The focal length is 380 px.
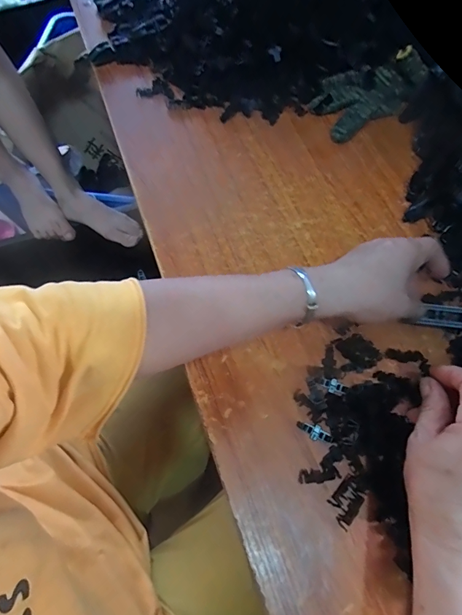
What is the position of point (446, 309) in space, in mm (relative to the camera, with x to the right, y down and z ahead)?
(210, 1, 374)

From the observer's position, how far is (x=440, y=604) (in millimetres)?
232

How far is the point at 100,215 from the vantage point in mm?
760

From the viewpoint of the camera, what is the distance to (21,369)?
23.8 centimetres

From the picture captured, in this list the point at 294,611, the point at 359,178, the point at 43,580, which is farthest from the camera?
the point at 359,178

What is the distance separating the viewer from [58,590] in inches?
9.90

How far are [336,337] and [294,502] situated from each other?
16.0cm

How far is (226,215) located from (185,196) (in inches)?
2.38

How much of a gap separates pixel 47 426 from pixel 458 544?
27.9 centimetres

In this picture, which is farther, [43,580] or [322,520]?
[322,520]

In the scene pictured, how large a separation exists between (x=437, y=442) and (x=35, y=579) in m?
0.281

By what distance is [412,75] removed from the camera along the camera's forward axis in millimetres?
524

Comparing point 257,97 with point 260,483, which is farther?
point 257,97

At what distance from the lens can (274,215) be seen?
455mm

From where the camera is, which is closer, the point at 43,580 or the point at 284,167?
the point at 43,580

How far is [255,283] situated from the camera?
301mm

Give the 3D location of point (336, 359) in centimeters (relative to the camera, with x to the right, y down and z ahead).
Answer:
(10.6, 5.2, 38.4)

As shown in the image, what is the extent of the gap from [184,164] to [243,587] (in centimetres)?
47.6

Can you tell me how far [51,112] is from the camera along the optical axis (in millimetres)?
1066

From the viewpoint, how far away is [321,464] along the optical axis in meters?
0.346

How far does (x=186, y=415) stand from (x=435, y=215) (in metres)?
0.386

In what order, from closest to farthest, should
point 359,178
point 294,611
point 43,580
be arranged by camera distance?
point 43,580 < point 294,611 < point 359,178

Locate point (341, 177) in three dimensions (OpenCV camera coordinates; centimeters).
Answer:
(13.9, -16.4, 48.1)
